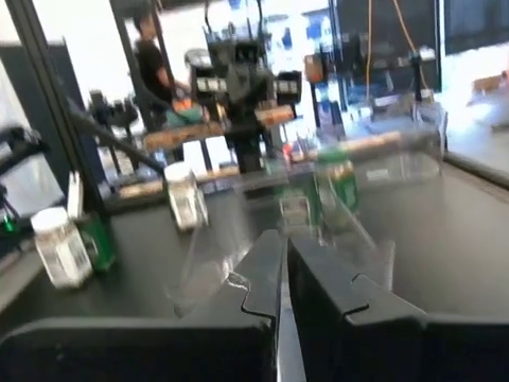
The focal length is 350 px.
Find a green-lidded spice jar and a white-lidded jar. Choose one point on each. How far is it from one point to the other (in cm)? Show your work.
Green-lidded spice jar: pixel (97, 238), depth: about 43.3 cm
White-lidded jar: pixel (59, 244), depth: about 39.2 cm
Offset in the image plane: about 2.4 cm
Depth offset = 43.3 - 39.2 = 4.1 cm
Straight-line distance = sqrt(offset in the image plane^2 + depth offset^2) = sqrt(2.4^2 + 4.1^2) = 4.8 cm
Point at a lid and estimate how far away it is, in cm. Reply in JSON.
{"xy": [50, 219], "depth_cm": 39.7}
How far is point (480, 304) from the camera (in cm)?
28.7
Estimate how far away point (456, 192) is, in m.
0.475
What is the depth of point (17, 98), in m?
1.666
